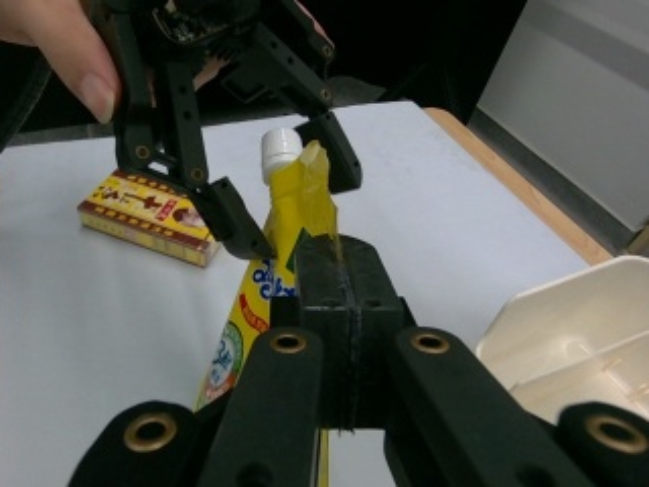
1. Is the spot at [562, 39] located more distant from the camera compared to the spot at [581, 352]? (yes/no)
Yes.
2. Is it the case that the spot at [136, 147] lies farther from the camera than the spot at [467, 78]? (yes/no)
No.
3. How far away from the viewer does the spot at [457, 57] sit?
Depth: 1.45 meters.
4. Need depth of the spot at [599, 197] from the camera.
The camera is 1.45 meters from the spot at [599, 197].
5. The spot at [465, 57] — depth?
1.44 meters from the camera.
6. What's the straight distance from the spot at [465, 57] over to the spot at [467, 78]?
approx 0.06 meters
